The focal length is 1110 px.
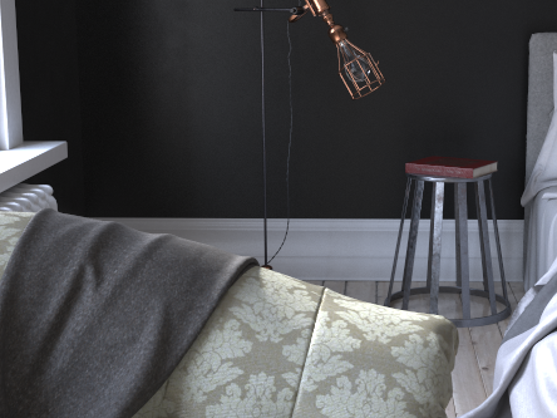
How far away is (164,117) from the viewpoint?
5.86 meters

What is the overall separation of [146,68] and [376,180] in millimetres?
1336

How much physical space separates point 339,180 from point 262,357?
406 centimetres

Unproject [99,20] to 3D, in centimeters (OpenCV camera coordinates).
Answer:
(-92, -97, 579)

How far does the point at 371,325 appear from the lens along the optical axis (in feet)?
6.13

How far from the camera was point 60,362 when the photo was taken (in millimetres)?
1759

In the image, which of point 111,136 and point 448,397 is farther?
point 111,136

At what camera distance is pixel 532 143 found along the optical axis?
18.3 feet

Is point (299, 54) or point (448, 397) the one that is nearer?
point (448, 397)

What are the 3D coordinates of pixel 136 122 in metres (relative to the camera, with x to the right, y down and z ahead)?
(-0.75, -0.45, 5.88)

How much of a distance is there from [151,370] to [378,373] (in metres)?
0.36

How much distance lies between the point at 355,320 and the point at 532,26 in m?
4.05

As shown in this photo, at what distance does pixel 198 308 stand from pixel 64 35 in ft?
13.2

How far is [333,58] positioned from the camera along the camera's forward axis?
5.72 m

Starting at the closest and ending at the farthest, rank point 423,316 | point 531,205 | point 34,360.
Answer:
point 34,360, point 423,316, point 531,205

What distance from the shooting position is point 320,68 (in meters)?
5.74

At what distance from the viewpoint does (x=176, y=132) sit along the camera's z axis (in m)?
5.87

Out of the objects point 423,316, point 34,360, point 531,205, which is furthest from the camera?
point 531,205

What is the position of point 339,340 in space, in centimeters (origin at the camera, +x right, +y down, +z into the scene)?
(10, 22, 184)

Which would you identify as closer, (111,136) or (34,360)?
(34,360)

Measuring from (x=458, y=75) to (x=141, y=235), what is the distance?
3.98m

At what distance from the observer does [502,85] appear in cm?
567

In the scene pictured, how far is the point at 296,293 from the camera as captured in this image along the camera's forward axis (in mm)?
1929
